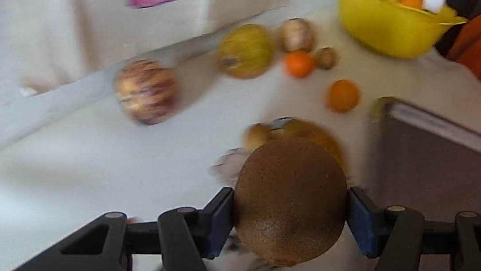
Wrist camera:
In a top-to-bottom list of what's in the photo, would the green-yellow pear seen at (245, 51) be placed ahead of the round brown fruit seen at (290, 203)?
yes
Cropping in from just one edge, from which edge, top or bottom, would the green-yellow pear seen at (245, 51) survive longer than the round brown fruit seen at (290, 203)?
bottom
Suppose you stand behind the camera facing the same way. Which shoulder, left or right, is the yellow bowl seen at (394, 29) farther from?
left
